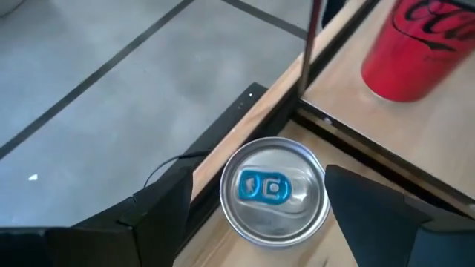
What distance is the red can from the robot's fingertips? Answer in cm. Digits only.
15.8
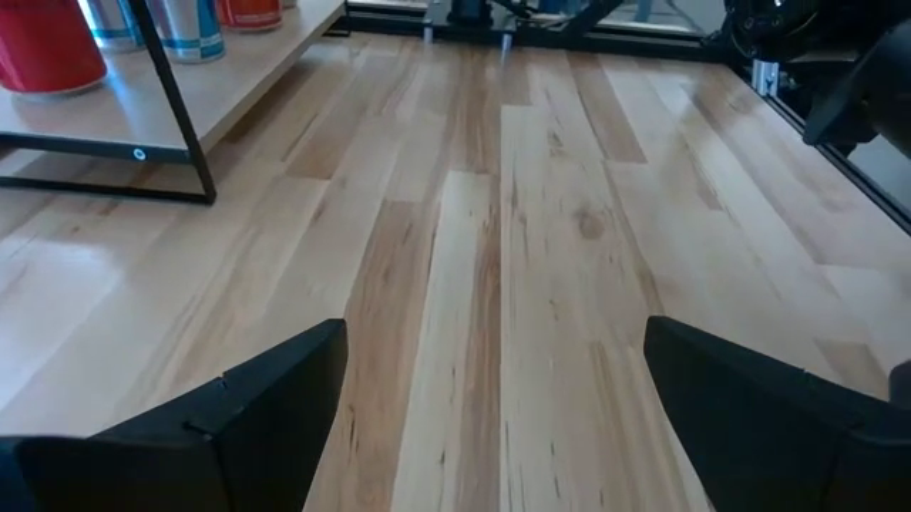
What distance is the red can @ column 51, row 63 from the robot's fingertips? Answer in cm. Digits only.
39.0
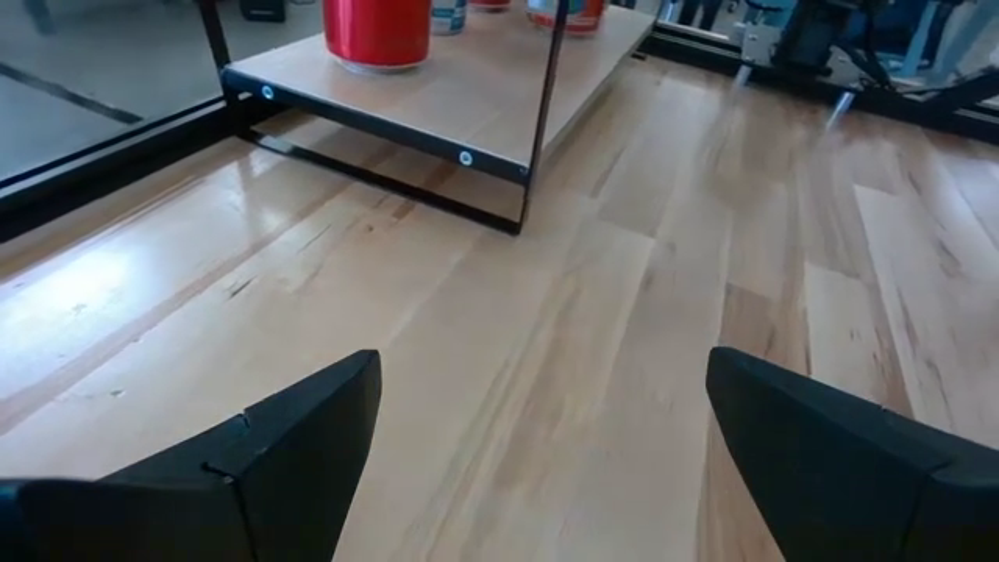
What distance is the black frame rail @ column 241, row 83 from the robot's fingertips? Answer in cm. Digits only.
28.7
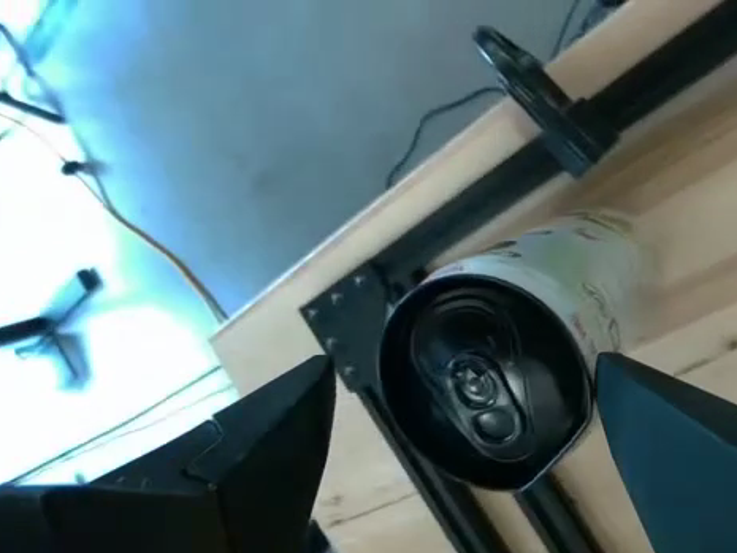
What distance is the can from the robot's fingertips? Answer in cm. Digits only.
1.5
